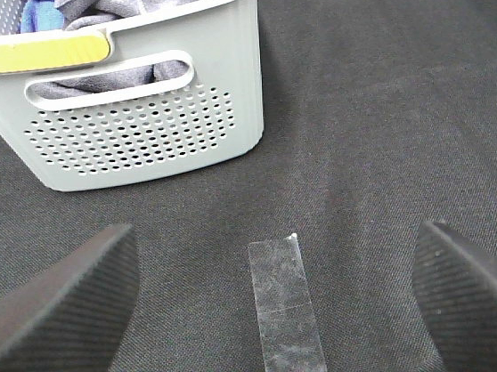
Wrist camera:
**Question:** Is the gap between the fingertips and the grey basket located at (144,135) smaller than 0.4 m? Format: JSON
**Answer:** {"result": true}

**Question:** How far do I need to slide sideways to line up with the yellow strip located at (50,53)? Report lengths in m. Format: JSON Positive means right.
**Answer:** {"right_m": -0.144}

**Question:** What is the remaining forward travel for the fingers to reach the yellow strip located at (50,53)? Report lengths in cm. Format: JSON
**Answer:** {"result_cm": 19.1}

